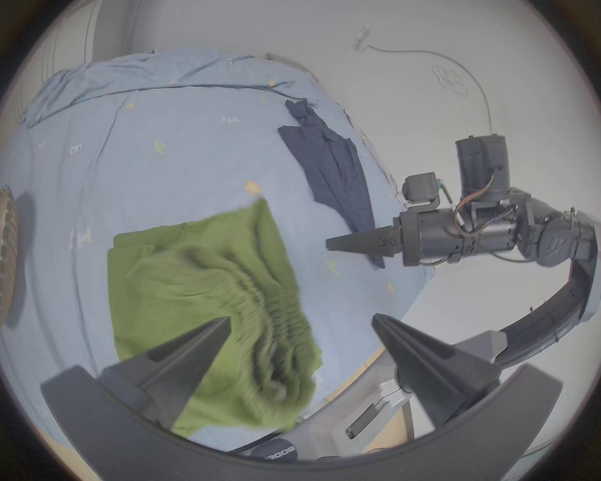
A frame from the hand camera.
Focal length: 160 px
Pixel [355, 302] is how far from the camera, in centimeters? 33.8 centimeters
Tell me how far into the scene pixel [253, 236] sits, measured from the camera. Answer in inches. 10.7 inches
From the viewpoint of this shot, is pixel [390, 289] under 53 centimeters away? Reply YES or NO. YES
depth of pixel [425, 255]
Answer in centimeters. 13.8 centimeters
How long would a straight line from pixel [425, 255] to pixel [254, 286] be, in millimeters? 233 millimeters
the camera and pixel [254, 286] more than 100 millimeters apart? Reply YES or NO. YES
